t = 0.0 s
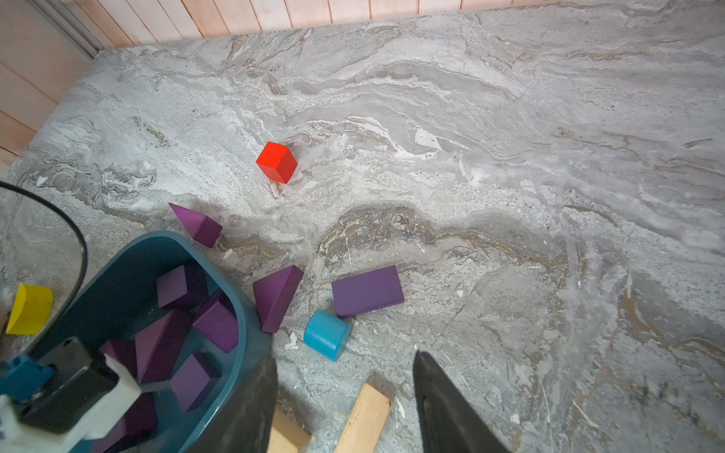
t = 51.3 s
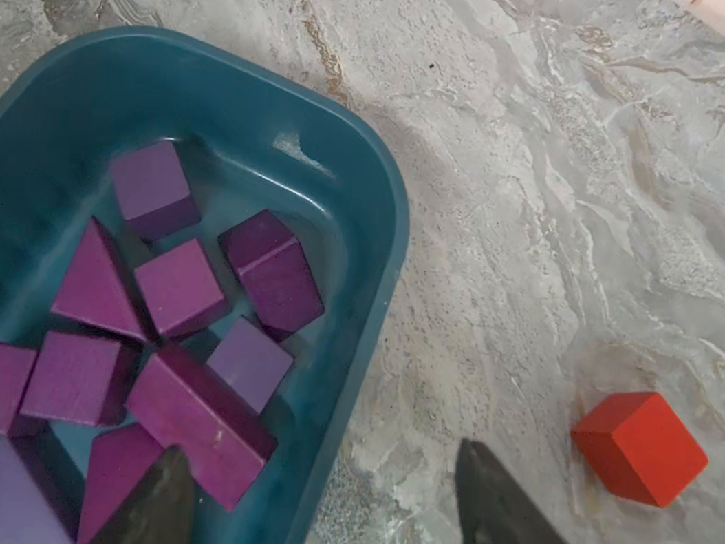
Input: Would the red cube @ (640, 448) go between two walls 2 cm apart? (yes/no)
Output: no
